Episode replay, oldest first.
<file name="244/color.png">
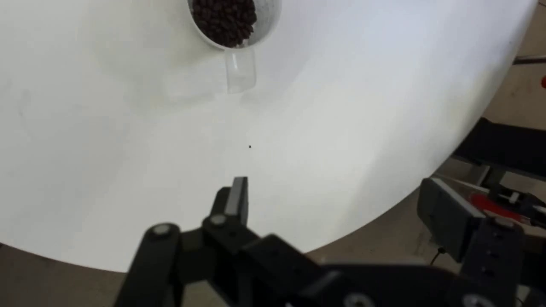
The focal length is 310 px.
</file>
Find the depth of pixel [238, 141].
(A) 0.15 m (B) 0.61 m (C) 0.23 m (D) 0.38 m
D
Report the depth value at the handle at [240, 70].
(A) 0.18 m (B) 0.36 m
B
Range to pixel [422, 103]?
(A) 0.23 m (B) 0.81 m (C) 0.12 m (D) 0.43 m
D
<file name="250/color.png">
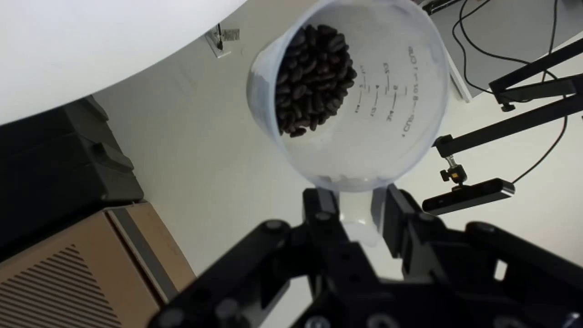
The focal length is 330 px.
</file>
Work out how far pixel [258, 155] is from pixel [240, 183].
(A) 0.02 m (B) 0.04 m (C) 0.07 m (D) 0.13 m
D
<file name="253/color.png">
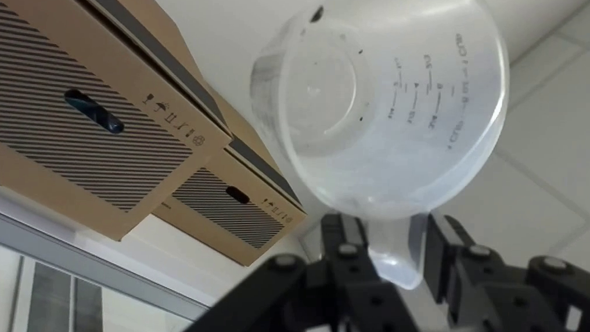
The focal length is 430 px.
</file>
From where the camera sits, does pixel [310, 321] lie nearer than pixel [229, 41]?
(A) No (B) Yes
B
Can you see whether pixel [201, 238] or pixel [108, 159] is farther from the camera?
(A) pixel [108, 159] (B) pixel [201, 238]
B
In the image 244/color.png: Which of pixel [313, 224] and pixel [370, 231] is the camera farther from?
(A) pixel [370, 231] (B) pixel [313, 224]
A
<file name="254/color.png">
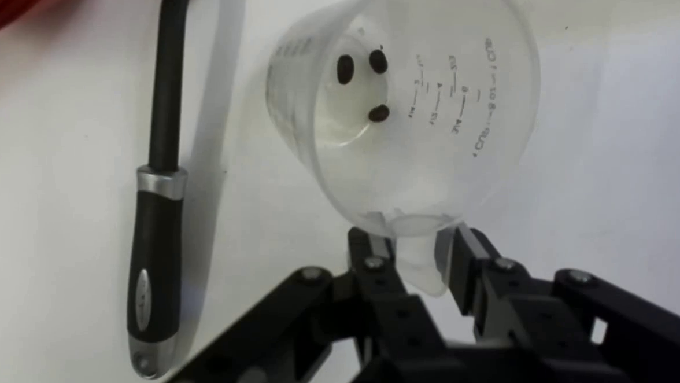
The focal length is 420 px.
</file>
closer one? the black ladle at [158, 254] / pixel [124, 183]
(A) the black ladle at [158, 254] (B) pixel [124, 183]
A
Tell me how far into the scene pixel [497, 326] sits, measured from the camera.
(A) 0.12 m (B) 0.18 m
A
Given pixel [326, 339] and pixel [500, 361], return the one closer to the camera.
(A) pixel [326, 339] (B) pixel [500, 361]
B
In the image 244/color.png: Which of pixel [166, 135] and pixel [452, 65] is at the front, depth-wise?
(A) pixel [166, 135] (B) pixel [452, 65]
A
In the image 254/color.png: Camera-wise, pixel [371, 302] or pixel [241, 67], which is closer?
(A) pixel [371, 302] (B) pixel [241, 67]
A
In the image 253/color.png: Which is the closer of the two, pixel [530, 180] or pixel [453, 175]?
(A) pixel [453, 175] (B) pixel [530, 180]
A
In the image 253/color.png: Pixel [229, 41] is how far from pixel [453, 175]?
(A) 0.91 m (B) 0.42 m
A
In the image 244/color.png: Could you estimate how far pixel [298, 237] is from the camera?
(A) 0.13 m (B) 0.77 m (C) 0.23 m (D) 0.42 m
D
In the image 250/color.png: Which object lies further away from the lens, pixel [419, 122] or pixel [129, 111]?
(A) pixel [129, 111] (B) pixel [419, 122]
A
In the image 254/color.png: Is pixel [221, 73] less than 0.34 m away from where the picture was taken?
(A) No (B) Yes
B
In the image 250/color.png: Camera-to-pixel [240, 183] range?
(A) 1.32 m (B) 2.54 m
A
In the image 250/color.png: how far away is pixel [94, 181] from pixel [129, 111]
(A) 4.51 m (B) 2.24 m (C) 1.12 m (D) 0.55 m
D
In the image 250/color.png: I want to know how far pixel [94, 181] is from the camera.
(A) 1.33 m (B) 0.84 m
B
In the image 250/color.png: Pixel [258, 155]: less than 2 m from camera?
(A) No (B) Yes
B
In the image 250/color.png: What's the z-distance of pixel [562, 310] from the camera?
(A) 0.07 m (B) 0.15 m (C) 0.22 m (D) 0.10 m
D
